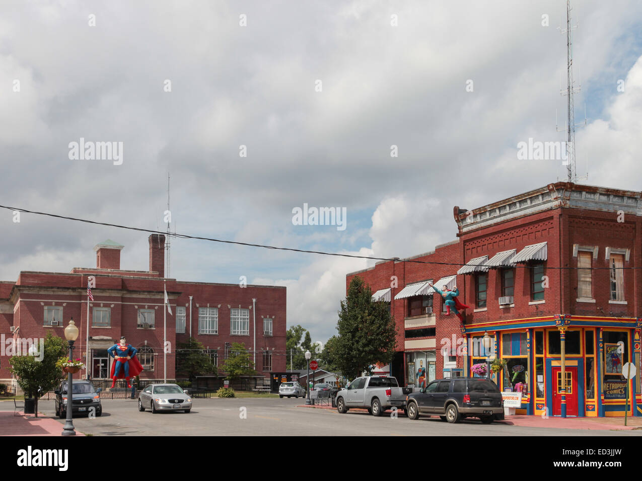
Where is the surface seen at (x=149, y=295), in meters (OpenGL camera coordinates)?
(-17.24, -5.55, -70.21)

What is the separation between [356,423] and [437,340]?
14.6 m

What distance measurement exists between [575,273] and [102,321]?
48.5 m

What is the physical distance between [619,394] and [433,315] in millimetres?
11957

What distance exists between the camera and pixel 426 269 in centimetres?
4192

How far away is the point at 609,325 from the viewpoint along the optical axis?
31.6 metres

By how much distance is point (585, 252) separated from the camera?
3189 centimetres

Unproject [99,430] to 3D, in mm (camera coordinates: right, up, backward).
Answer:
(-7772, -6669, -24449)

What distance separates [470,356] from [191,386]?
4181cm

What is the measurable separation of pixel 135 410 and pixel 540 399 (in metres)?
20.7

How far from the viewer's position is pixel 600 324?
31.5 meters

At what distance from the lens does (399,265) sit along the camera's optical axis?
44825 millimetres

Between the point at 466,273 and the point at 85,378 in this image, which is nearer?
the point at 466,273

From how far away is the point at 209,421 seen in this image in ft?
89.3

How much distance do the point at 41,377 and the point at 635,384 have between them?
95.2ft

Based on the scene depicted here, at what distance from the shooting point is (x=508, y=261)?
33.3 m

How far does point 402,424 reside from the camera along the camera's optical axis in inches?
1014

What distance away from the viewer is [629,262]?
1288 inches

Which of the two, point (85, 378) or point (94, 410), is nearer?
point (94, 410)

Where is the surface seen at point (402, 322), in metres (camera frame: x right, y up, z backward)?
(5.16, -5.24, -44.42)

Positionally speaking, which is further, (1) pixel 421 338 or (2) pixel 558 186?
(1) pixel 421 338
